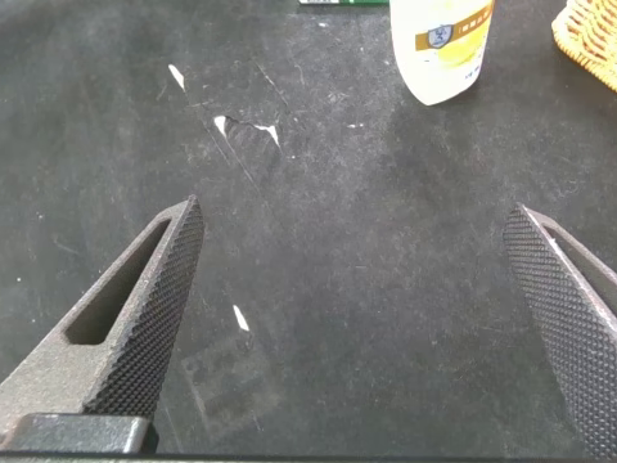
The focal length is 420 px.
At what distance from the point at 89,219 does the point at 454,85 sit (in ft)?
0.889

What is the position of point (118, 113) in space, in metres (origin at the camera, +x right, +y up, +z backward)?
(-0.152, 0.094, -0.340)

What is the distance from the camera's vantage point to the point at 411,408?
0.705 ft

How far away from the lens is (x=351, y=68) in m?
0.307

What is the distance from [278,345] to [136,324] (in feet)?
0.533

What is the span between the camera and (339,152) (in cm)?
28.2

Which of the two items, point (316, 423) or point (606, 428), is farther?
point (316, 423)

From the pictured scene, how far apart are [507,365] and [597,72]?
7.52 inches

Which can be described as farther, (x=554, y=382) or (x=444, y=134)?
(x=444, y=134)

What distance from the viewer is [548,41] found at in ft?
0.903

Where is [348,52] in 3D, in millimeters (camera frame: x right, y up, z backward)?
(31, 134, -313)

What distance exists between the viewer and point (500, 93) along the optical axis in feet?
0.886

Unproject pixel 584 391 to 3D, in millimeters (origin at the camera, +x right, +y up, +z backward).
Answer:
(61, -36, -90)

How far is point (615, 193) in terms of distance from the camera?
9.03 inches

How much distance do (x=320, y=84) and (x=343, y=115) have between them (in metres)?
0.034

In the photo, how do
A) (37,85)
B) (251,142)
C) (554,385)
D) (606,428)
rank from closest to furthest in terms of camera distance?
1. (606,428)
2. (554,385)
3. (251,142)
4. (37,85)

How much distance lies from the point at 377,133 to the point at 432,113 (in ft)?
0.127

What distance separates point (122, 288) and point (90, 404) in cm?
3.3

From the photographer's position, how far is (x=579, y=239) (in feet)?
0.740

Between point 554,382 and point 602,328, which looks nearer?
point 602,328

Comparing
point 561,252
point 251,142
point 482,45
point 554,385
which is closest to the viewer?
point 561,252

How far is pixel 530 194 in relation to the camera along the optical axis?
0.241m

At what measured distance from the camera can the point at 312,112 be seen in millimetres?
299
